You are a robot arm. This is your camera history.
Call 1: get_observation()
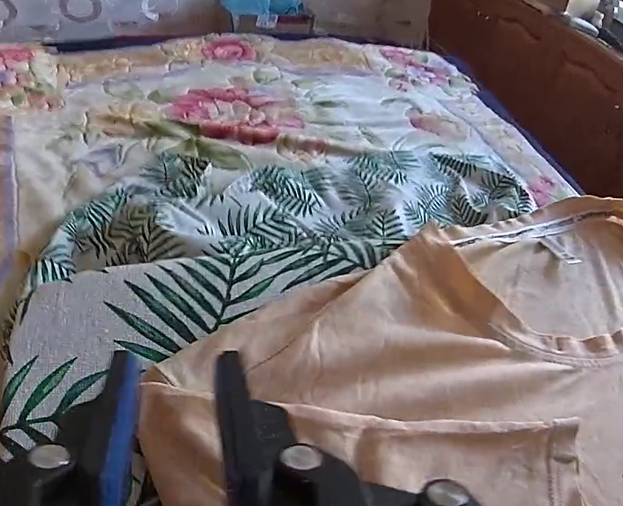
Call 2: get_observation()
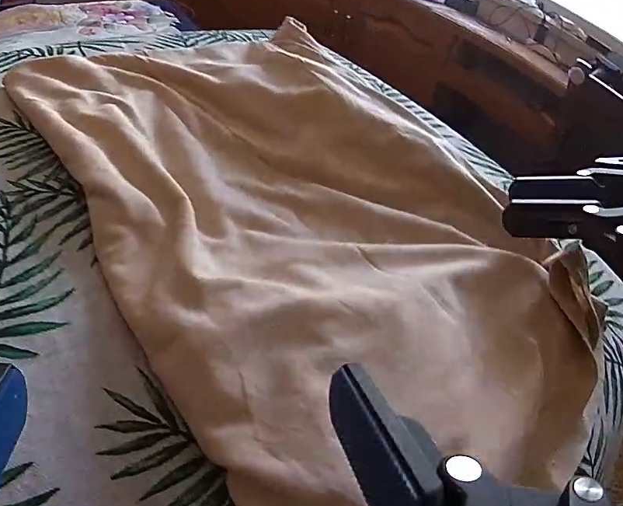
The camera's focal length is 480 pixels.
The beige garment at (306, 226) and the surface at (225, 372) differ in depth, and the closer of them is the surface at (225, 372).
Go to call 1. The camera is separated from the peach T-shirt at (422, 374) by 20.1 cm.
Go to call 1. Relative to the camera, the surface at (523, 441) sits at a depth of 18.8 cm.
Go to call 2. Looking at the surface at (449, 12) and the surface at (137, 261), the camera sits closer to the surface at (137, 261).
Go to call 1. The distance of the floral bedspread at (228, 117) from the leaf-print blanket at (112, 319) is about 74.4 cm.
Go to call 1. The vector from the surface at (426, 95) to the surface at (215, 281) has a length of 108.0 cm.
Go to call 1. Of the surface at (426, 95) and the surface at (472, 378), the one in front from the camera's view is the surface at (472, 378).
